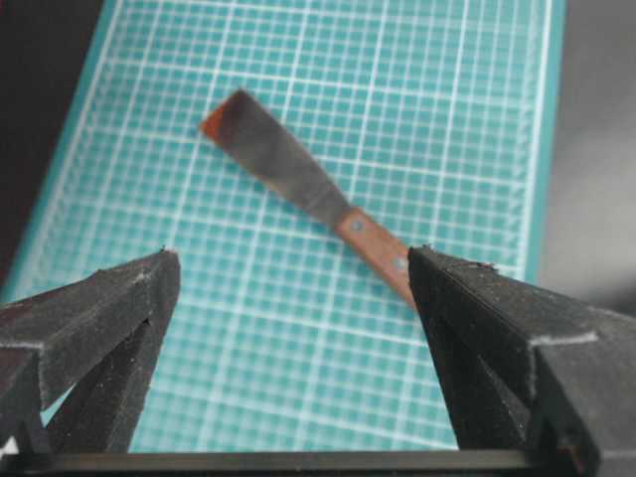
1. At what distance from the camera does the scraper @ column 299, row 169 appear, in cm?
37.3 centimetres
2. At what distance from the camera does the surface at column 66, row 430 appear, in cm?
12.3 centimetres
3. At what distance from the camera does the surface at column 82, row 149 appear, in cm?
39.5 centimetres
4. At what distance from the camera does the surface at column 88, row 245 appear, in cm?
37.5 centimetres
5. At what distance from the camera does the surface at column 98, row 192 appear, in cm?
38.5 centimetres
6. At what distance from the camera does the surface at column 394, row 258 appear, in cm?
33.8 centimetres
